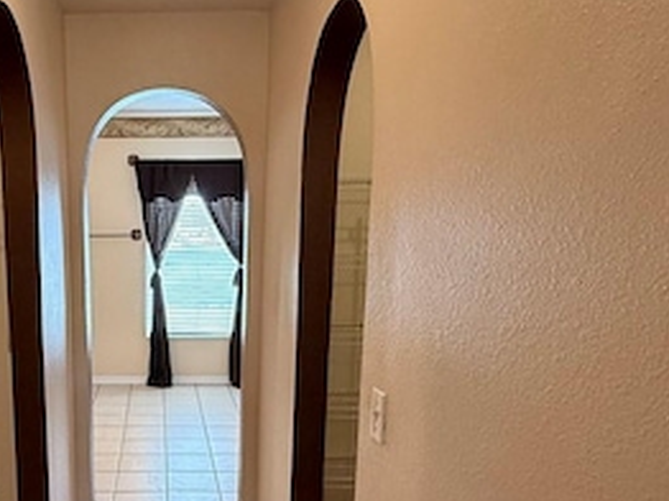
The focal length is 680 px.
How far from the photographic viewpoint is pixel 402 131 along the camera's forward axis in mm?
1439

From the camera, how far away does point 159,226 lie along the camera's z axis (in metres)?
6.06

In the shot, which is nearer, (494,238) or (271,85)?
(494,238)

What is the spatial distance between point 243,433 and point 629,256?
2.65 m

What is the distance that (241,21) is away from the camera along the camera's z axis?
2.97 meters

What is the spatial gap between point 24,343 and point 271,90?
4.83 feet

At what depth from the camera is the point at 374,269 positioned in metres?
1.59

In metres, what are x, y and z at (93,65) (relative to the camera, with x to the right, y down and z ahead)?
(-1.03, -0.77, 2.81)

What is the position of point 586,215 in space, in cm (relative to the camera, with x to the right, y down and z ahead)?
(26, -3, 86)

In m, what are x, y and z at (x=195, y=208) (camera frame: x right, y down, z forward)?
(-1.31, -0.37, 6.19)

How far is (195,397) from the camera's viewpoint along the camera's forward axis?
6.04 m

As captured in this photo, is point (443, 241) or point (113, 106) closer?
point (443, 241)

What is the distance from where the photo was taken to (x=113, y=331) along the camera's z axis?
6222mm

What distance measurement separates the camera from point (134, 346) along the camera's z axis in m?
6.27

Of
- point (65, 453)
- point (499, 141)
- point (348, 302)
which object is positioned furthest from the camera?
point (348, 302)

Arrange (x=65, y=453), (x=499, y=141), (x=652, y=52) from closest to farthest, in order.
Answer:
(x=652, y=52), (x=499, y=141), (x=65, y=453)

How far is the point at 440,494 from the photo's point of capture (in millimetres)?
1184

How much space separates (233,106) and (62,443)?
62.7 inches

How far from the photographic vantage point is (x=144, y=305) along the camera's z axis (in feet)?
20.6

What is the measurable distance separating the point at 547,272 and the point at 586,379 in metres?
0.15

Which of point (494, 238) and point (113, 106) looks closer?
point (494, 238)

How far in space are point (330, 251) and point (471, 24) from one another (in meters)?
1.31

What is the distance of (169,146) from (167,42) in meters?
3.27
